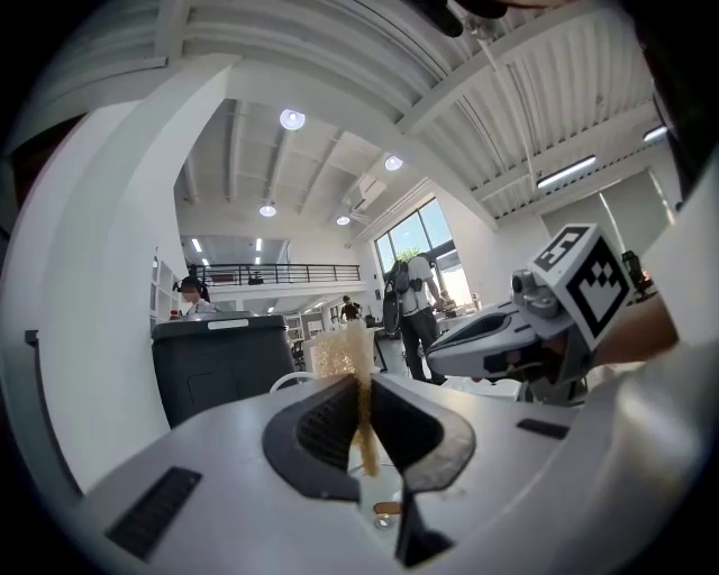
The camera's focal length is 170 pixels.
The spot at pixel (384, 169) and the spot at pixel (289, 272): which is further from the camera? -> The spot at pixel (289, 272)
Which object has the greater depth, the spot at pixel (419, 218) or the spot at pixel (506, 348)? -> The spot at pixel (419, 218)
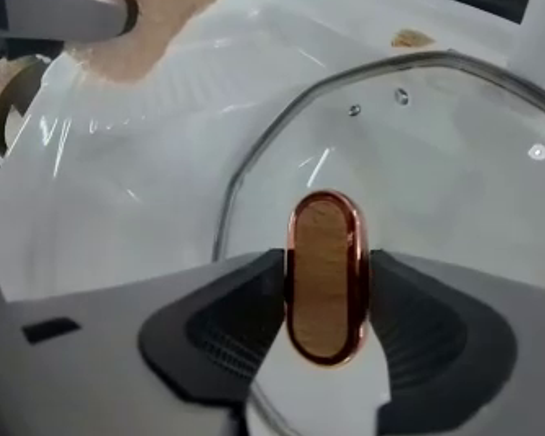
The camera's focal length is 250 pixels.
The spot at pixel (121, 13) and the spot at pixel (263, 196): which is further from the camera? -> The spot at pixel (263, 196)
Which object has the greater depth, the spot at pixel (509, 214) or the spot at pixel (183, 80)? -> The spot at pixel (183, 80)
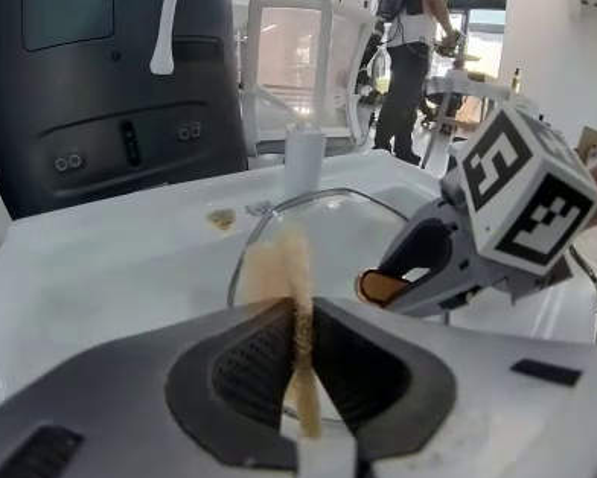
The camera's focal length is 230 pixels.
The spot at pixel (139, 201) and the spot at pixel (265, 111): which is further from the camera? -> The spot at pixel (265, 111)
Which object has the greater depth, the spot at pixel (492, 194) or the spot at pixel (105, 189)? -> The spot at pixel (105, 189)
